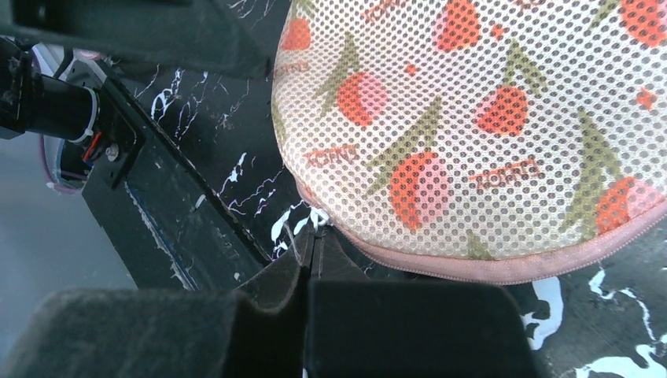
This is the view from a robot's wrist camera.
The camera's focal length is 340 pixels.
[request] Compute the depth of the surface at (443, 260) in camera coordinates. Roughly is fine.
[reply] 12cm.
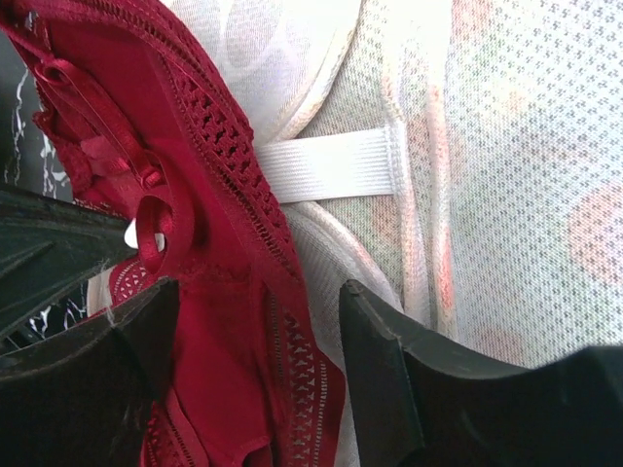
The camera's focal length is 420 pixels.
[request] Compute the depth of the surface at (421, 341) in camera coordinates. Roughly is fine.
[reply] 9cm.
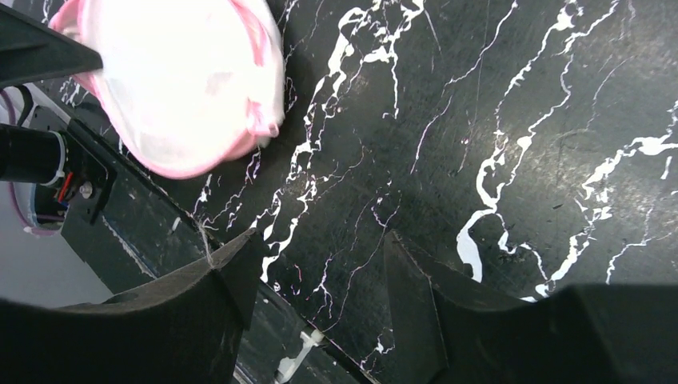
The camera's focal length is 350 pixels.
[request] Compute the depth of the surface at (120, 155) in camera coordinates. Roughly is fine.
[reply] 38cm.
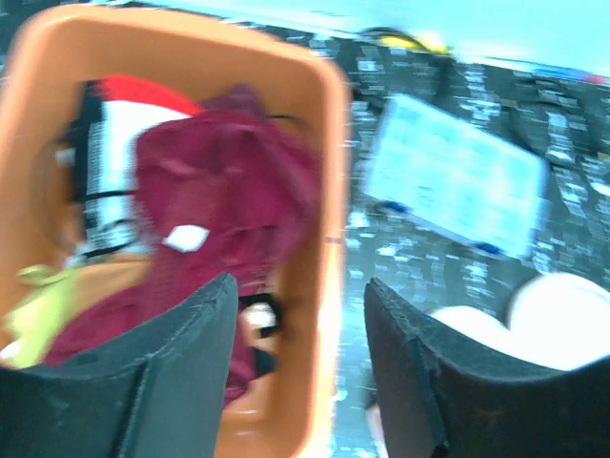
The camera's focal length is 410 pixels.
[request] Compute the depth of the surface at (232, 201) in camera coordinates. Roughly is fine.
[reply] 31cm.
